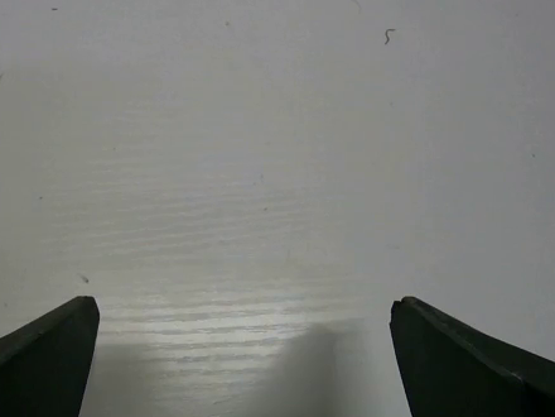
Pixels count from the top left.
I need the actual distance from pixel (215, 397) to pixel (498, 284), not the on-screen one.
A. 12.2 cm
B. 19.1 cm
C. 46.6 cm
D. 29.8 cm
A
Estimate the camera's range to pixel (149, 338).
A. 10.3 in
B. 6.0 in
B
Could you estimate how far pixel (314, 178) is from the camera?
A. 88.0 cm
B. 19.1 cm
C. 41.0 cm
B
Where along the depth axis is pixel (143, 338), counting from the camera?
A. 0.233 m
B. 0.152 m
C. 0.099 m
B
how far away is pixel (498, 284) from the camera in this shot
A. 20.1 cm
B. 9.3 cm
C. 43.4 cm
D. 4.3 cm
A
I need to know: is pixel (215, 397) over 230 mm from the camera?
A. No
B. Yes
A
